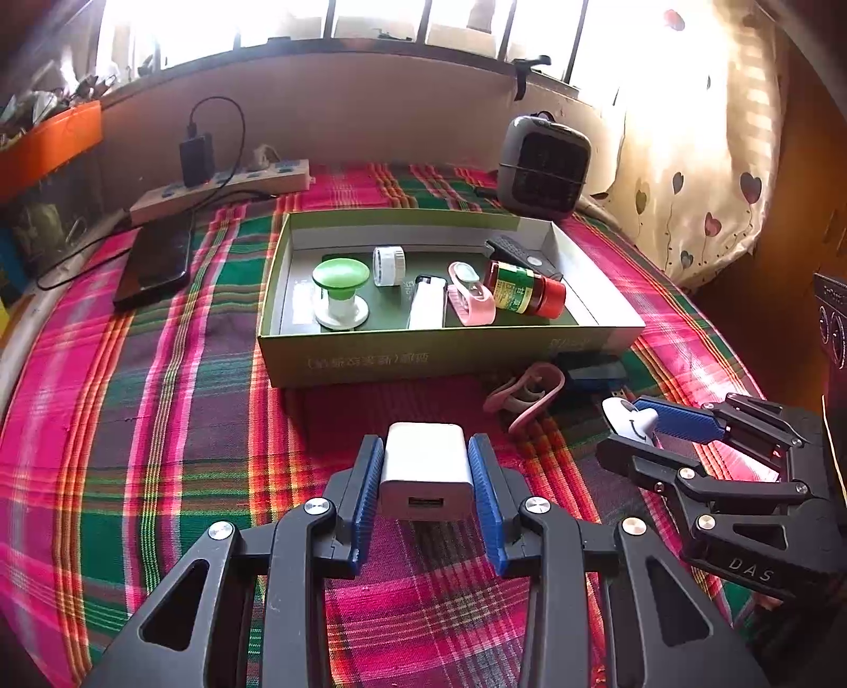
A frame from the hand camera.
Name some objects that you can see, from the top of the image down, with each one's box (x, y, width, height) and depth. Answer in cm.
gray portable speaker: [497, 116, 94, 104]; 33.1 cm
black power adapter: [179, 122, 35, 66]; 26.8 cm
white power strip: [130, 160, 181, 67]; 32.7 cm
green cardboard box: [257, 209, 387, 178]; 13.9 cm
white bottle cap: [373, 246, 33, 41]; 20.7 cm
red-capped bottle: [483, 260, 83, 60]; 20.5 cm
pink strap: [447, 262, 49, 64]; 19.4 cm
white lighter: [408, 275, 39, 55]; 19.8 cm
pink strap: [483, 362, 82, 72]; 16.4 cm

